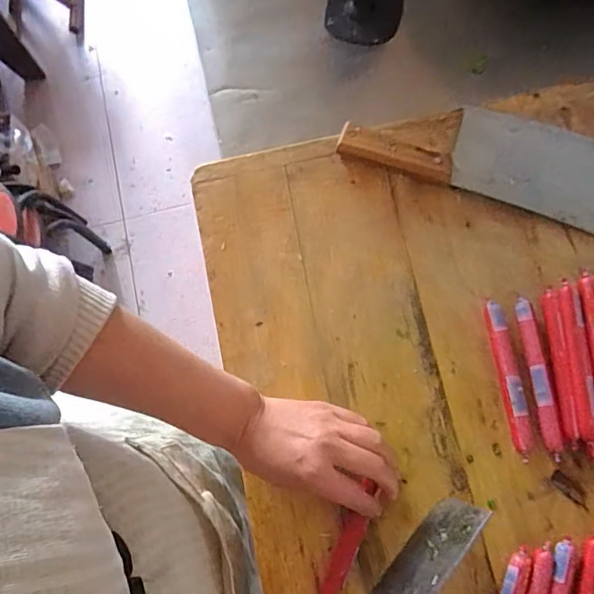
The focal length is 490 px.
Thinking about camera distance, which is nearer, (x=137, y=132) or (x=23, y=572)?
(x=23, y=572)

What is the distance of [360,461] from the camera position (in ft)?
1.21

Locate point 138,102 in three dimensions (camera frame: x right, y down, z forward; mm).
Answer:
(-508, -610, 1643)

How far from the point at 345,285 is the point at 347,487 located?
0.20 m

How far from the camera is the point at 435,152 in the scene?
0.51 metres

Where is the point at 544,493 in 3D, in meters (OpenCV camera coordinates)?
(0.214, 0.171, 0.417)

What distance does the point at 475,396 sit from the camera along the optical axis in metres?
0.44

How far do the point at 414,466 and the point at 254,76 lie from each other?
1.616ft

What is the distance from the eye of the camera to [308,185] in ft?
1.70

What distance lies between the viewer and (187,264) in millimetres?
1475

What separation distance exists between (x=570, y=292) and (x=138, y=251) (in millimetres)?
1255

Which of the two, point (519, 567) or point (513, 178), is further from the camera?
point (513, 178)

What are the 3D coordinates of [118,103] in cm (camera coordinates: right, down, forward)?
(-56.5, -60.1, 162.3)

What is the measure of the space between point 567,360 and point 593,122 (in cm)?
25.7

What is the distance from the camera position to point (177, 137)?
155.5 cm

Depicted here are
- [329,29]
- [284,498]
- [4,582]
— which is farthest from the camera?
[329,29]

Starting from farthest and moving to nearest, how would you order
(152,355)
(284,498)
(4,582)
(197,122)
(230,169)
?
(197,122) → (230,169) → (284,498) → (152,355) → (4,582)

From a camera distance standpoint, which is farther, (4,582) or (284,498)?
(284,498)

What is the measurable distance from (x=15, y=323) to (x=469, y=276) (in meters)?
0.39

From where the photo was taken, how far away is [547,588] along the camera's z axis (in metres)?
0.38

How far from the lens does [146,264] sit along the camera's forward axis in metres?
1.48

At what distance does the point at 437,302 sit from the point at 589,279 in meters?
0.13

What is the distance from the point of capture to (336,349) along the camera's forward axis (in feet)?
1.52
